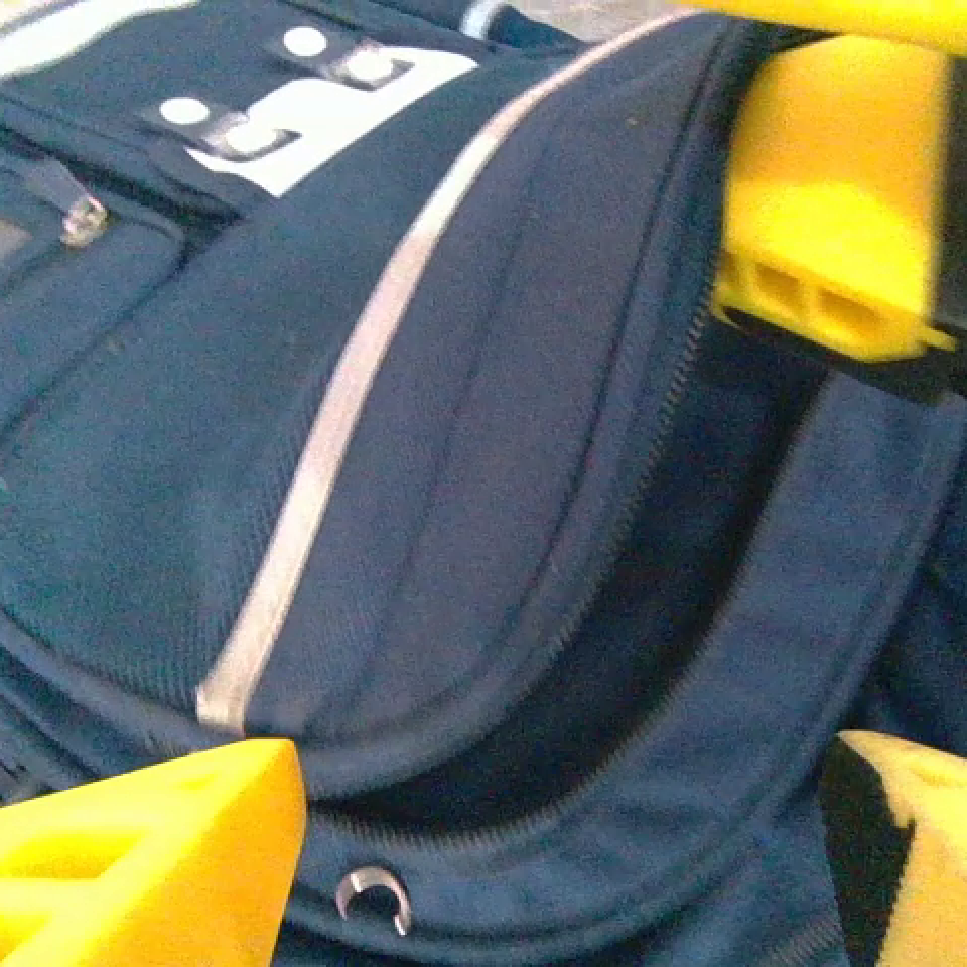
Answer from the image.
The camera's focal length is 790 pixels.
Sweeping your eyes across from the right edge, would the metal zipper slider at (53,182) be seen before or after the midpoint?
after
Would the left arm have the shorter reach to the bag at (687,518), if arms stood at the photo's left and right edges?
no
